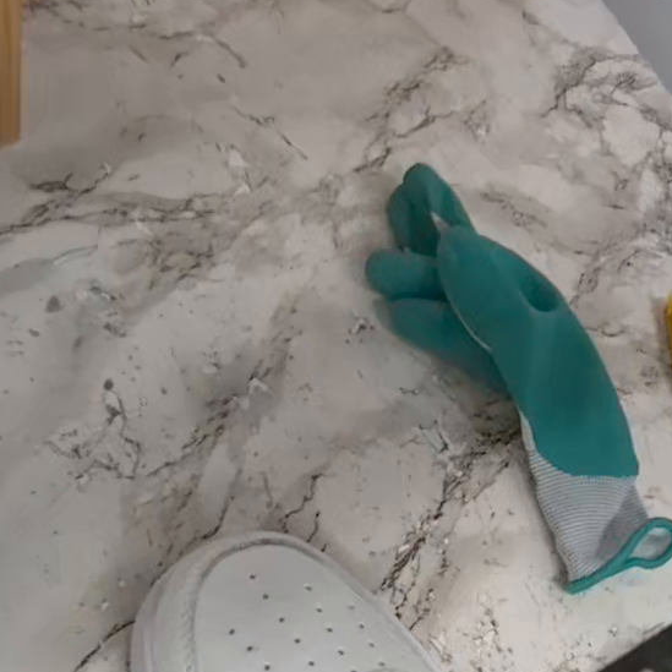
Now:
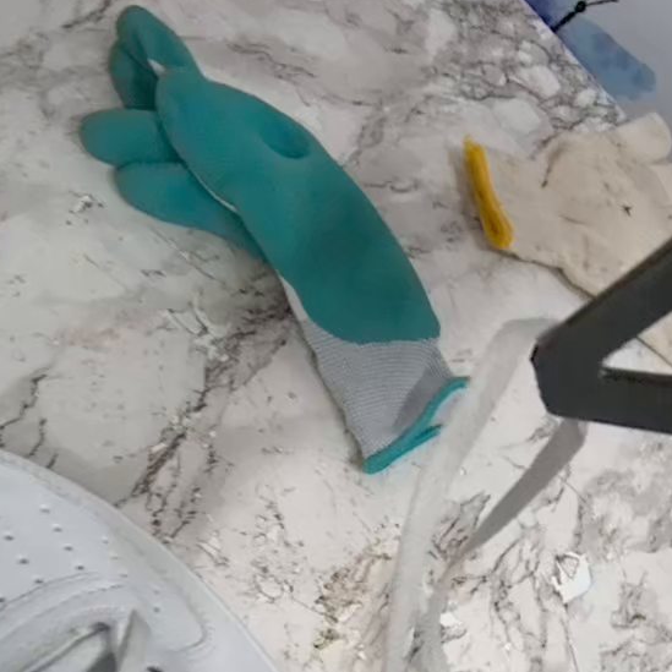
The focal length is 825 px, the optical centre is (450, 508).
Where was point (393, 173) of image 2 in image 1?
[605, 318]
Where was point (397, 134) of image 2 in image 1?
[610, 282]
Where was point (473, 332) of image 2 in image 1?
[661, 472]
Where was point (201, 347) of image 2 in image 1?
[441, 461]
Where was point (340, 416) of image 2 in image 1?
[550, 538]
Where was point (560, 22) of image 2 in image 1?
out of view
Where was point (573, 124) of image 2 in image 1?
out of view
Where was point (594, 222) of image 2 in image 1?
out of view
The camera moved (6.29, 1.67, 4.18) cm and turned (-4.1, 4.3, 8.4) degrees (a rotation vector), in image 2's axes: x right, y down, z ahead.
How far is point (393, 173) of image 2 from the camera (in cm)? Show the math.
Match in image 1: (605, 318)
Lens distortion: small, but non-square pixels can throw off triangulation
Depth by eye ≈ 41.6 cm
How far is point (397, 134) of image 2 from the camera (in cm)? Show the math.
Match in image 1: (610, 282)
Lens distortion: small, but non-square pixels can throw off triangulation
Depth by eye ≈ 42.9 cm
